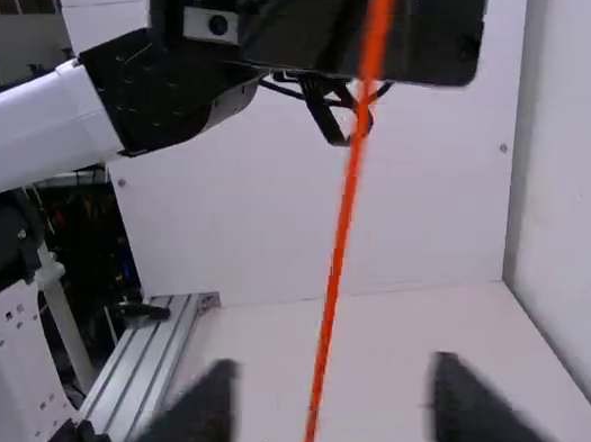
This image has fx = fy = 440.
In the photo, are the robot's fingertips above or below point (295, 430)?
above

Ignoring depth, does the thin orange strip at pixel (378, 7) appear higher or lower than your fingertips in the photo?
higher

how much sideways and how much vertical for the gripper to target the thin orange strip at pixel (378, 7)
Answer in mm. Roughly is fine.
9 millimeters right, then 72 millimeters up

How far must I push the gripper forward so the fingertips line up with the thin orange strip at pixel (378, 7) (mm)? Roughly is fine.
36 millimeters

